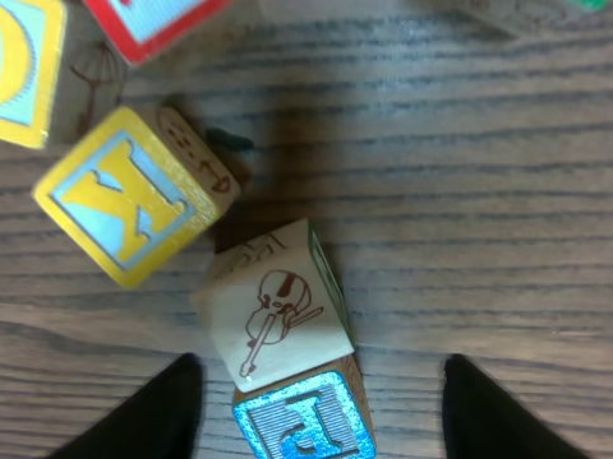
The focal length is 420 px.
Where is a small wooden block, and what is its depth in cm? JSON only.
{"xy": [141, 189], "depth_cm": 8.7}
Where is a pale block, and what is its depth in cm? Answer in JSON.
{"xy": [268, 300], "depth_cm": 9.6}
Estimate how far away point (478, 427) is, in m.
0.07
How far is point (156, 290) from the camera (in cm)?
12.6
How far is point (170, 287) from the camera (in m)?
0.13
